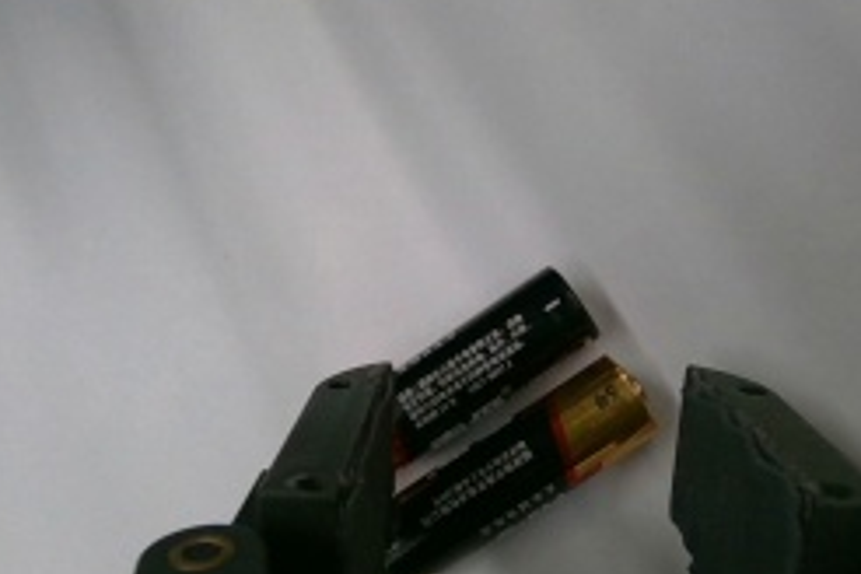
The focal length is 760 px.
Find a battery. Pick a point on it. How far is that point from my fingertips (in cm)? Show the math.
Where the fingertips would meet: pixel (521, 426), depth ≈ 11.2 cm
Battery: pixel (589, 425), depth ≈ 10.9 cm
Ahead = object depth - fingertip depth = 10.9 - 11.2 = -0.3 cm
Right of the fingertips ≈ 1.0 cm
Down from the fingertips ≈ 0.0 cm
Distance = sqrt(ahead^2 + right^2 + down^2) = sqrt((-0.3)^2 + 1.0^2 + 0.0^2) = 1.0 cm
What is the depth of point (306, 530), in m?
0.070
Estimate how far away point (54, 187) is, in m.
0.166
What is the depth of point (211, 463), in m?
0.139
